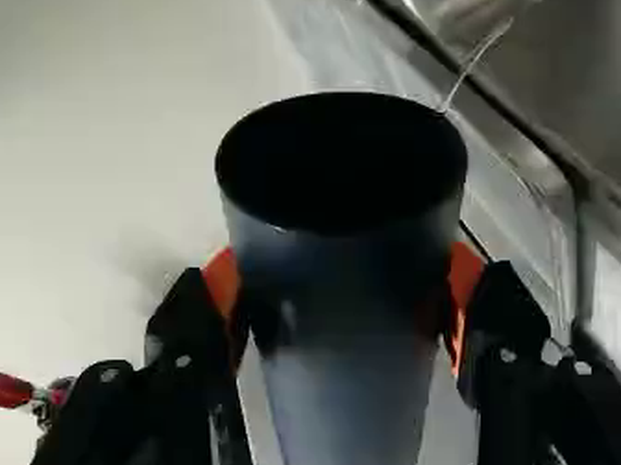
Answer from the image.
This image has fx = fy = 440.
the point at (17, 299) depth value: 655 millimetres.
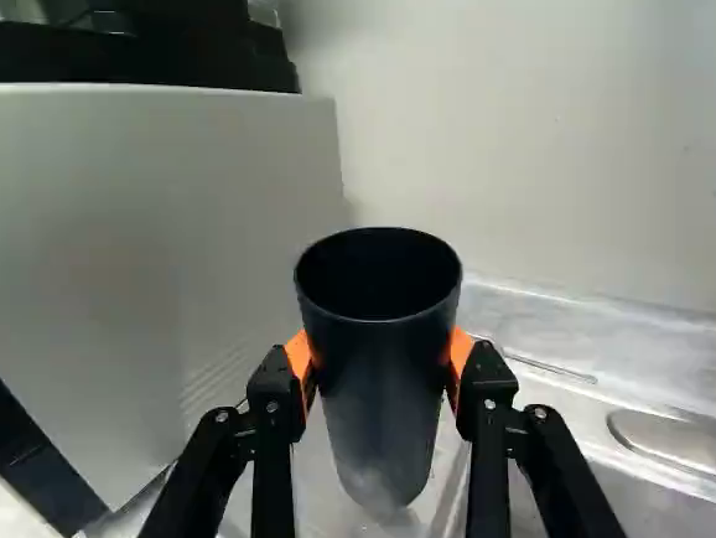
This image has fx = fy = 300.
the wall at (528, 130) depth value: 324 millimetres.
